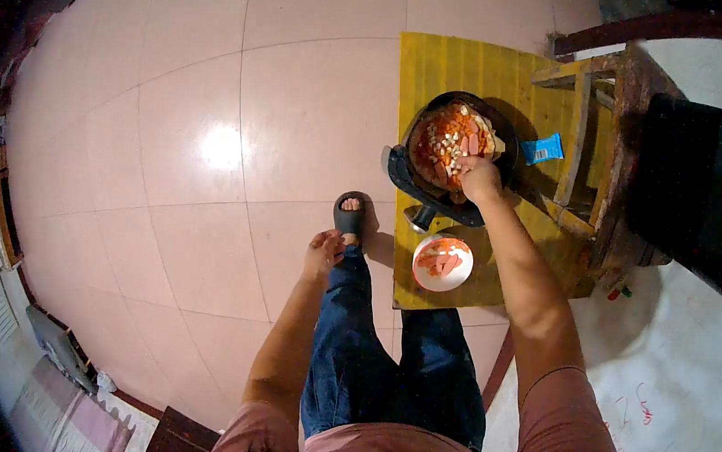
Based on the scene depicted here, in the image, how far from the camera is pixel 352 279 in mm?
756

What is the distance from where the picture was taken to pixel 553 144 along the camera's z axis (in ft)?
1.615

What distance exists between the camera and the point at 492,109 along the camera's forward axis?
476mm

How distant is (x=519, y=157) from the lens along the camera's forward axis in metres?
0.518

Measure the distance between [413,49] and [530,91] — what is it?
269mm

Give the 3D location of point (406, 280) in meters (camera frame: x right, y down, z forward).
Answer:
(0.106, 0.128, 0.641)

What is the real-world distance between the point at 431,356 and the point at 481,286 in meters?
0.243

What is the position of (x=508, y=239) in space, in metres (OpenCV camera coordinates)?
(0.200, 0.016, 0.340)

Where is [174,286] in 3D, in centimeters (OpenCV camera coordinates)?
(-95.0, 28.6, 114.9)

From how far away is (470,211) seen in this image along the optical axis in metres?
0.489

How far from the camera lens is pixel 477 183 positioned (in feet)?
1.283

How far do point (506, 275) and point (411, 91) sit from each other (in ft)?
1.248

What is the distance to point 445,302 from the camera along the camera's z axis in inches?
27.20

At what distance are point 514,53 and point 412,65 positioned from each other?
0.233 m

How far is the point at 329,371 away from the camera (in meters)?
0.505

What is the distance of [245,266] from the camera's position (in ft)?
3.608
